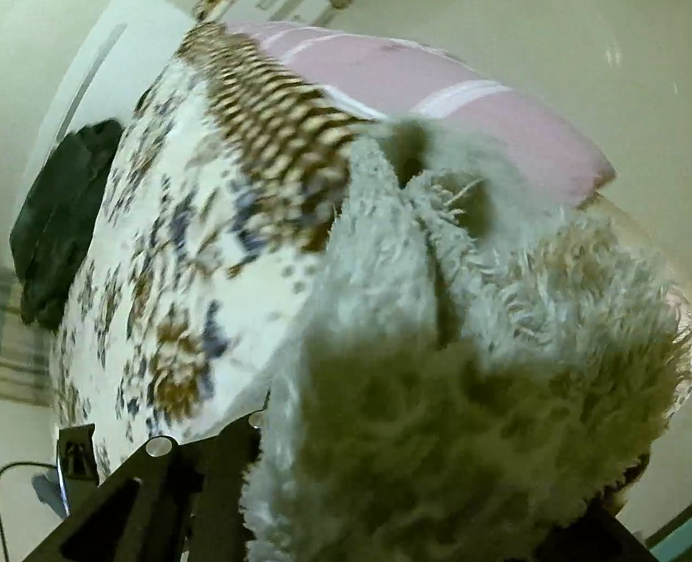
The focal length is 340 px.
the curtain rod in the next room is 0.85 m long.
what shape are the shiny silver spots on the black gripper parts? they're round, like little discs.
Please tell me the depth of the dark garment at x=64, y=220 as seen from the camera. 92.4 centimeters
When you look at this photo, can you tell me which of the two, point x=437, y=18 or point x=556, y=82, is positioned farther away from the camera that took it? point x=437, y=18
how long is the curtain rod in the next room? it's 0.85 m long.
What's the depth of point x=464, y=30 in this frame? 80.9 centimeters
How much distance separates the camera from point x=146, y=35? 108.8 centimeters
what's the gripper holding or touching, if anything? a fluffy, pale grey-green fabric item
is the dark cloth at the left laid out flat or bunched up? bunched up
